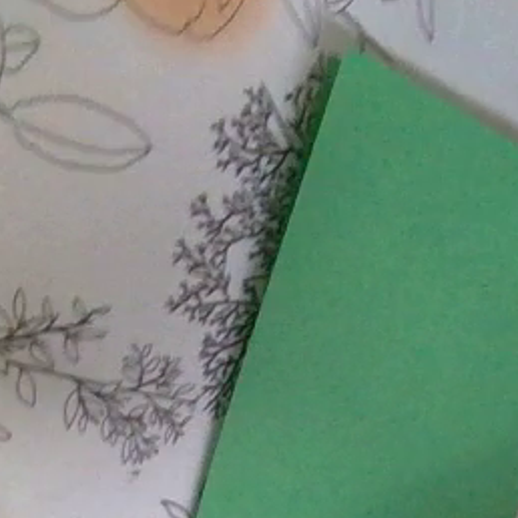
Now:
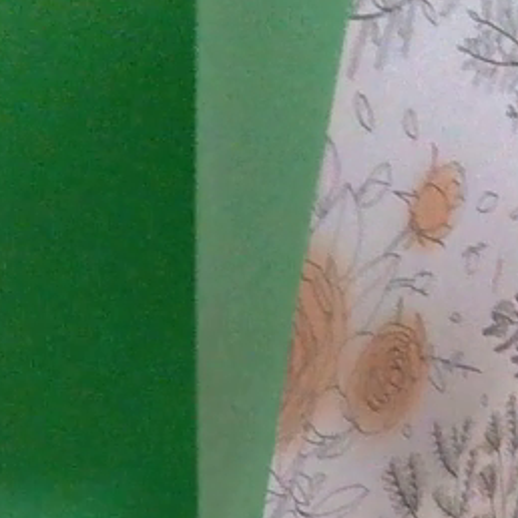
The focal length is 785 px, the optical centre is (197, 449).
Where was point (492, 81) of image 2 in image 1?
out of view
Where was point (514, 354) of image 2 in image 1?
out of view
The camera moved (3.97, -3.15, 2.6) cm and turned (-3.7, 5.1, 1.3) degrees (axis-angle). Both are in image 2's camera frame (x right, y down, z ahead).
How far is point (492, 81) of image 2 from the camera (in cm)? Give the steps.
In image 1: out of view, so can't triangulate
Estimated depth ≈ 16.9 cm
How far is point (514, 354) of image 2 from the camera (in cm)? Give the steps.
In image 1: out of view, so can't triangulate
Estimated depth ≈ 22.0 cm
